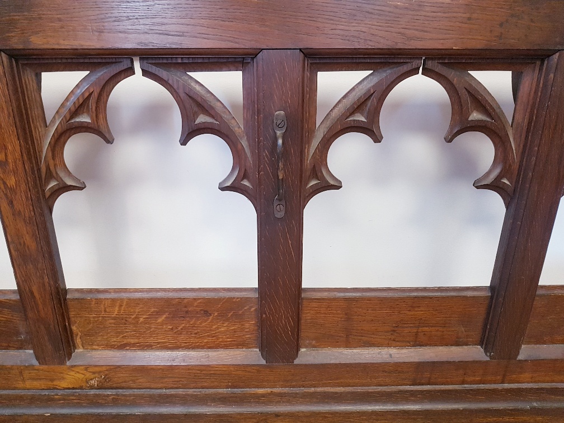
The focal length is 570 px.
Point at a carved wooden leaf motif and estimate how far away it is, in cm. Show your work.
Location: (78, 122)
Opposite edges: (46, 197), (113, 61)
Size in the image = sqrt((113 - 46)^2 + (197 - 61)^2) = 152 px
Physical size: about 18.3 cm
Depth = focal length * physical size / size in the image = 570 * 18.3 / 152 = 68.6 cm
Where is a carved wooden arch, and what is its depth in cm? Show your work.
Location: (462, 122)
Opposite edges: (316, 128), (507, 122)
Size in the image = sqrt((507 - 316)^2 + (128 - 122)^2) = 191 px
Physical size: about 23.1 cm
Depth = focal length * physical size / size in the image = 570 * 23.1 / 191 = 68.9 cm
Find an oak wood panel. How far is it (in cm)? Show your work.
Location: (163, 319)
Opposite edges: (70, 318), (257, 319)
Size in the image = sqrt((257 - 70)^2 + (319 - 318)^2) = 187 px
Physical size: about 25.8 cm
Depth = focal length * physical size / size in the image = 570 * 25.8 / 187 = 78.6 cm
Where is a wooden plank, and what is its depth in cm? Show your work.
Location: (284, 228)
Opposite edges: (280, 50), (280, 361)
Size in the image = 361 - 50 = 311 px
Physical size: about 38.9 cm
Depth = focal length * physical size / size in the image = 570 * 38.9 / 311 = 71.3 cm
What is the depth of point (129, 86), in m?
0.83
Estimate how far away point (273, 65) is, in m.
0.65
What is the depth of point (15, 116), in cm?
67.2
